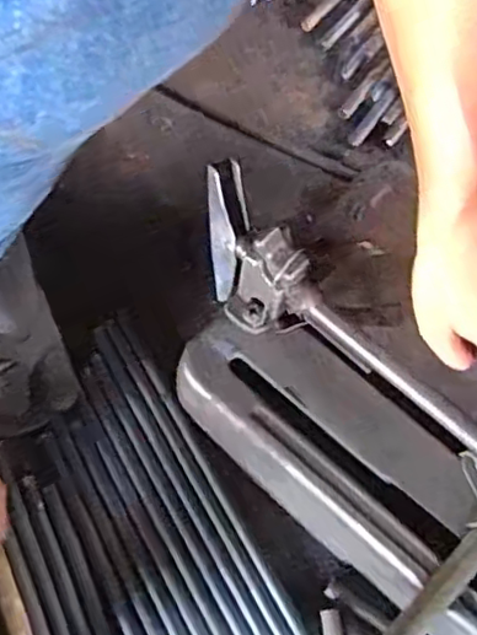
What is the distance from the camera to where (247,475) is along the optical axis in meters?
0.544

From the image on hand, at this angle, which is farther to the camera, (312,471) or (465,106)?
(312,471)

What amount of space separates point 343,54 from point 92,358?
39.5 centimetres

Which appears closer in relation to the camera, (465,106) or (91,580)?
(465,106)

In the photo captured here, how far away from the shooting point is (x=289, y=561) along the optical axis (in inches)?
20.64

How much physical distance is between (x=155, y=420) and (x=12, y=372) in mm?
113

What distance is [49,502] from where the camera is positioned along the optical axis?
527mm

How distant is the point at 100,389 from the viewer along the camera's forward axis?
0.561 m

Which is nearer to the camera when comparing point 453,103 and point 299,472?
point 453,103

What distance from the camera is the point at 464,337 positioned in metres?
0.458

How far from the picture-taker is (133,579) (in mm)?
513

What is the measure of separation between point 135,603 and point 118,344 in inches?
7.68

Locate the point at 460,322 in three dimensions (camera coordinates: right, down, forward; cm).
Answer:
(13.7, 0.3, 45.0)

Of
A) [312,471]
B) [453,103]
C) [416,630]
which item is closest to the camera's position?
[453,103]

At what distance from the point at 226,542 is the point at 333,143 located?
375 mm

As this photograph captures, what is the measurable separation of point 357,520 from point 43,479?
228 mm

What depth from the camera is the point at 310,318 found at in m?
0.504

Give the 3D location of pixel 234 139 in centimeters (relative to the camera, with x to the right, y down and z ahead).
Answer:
(-0.4, -16.4, 66.4)

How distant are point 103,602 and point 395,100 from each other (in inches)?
20.13

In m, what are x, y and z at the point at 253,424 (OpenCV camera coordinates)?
(0.010, 0.074, 0.502)

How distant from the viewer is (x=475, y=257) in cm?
43.8

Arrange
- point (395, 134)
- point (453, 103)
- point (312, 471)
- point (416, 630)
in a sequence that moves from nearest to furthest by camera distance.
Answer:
point (453, 103) → point (416, 630) → point (312, 471) → point (395, 134)

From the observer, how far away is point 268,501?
0.544 m
